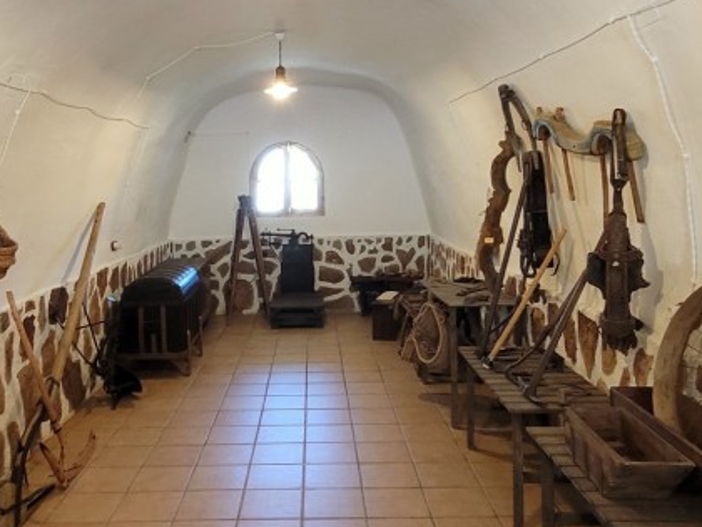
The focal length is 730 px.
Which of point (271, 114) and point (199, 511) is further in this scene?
point (271, 114)

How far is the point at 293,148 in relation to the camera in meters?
8.12

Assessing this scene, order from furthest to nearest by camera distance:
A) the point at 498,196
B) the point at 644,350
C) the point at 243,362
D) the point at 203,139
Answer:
1. the point at 203,139
2. the point at 243,362
3. the point at 498,196
4. the point at 644,350

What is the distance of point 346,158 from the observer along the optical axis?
8062 millimetres

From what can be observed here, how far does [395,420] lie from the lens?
4.82 metres

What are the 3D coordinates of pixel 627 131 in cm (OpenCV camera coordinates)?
(108, -54, 291)

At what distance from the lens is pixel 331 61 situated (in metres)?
5.90

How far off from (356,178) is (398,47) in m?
3.34

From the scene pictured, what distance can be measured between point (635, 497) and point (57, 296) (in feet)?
11.4

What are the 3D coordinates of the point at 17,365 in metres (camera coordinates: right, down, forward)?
(-1.83, 0.53, 3.95)

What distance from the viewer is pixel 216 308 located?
8185 mm

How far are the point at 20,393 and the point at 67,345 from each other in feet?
1.13

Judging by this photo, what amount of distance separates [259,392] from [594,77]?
339cm

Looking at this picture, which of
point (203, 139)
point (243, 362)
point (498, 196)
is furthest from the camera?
point (203, 139)

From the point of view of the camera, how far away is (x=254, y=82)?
281 inches

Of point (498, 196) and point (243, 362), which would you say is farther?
point (243, 362)

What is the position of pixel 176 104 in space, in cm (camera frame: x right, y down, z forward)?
(-147, -135, 588)

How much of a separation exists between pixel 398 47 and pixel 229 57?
135cm

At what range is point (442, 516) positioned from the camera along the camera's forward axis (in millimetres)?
3560

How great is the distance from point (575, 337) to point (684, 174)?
143 centimetres

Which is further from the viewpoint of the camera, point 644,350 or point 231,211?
point 231,211

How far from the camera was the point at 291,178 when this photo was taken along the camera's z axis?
8.17 m

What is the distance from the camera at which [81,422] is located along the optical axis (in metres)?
4.83
